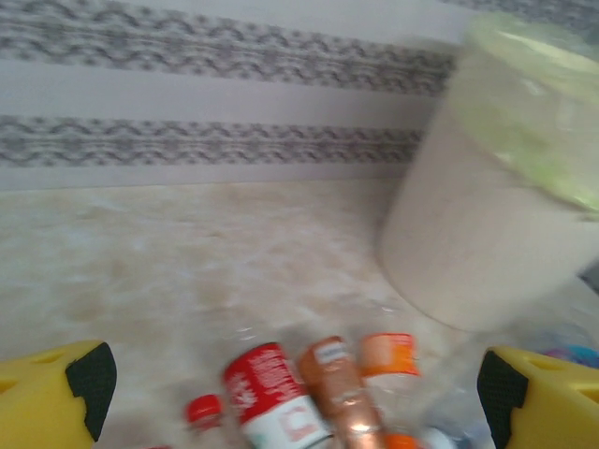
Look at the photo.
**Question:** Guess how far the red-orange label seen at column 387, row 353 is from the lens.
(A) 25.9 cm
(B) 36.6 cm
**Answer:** B

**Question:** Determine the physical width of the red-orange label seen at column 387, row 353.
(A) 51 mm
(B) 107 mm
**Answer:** A

